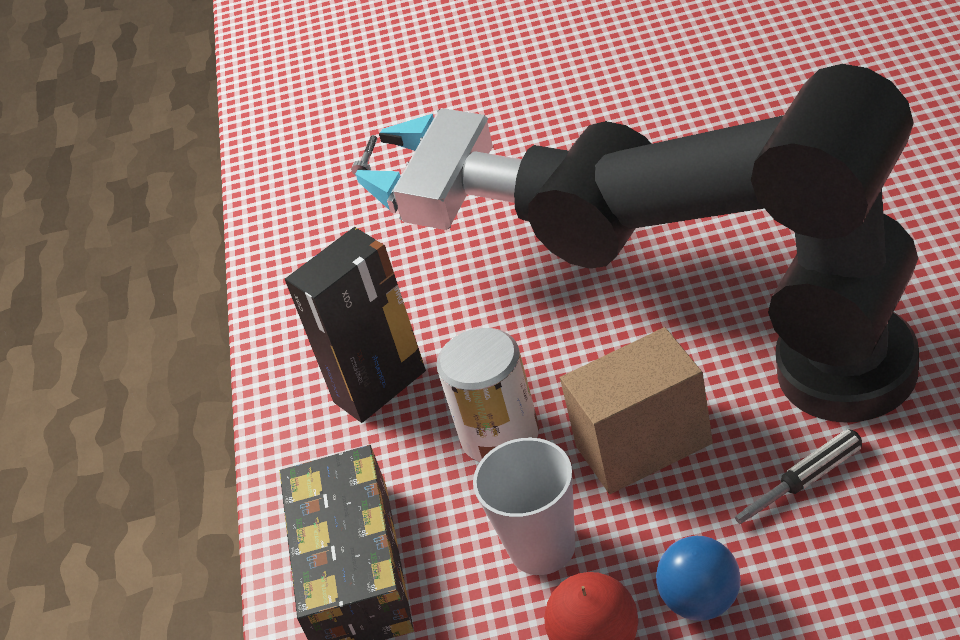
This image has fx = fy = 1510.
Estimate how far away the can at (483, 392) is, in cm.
132.6
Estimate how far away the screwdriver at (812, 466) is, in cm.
133.8
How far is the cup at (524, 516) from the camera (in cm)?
128.5
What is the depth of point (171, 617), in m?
2.466
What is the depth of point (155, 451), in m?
2.739
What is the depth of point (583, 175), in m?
1.372
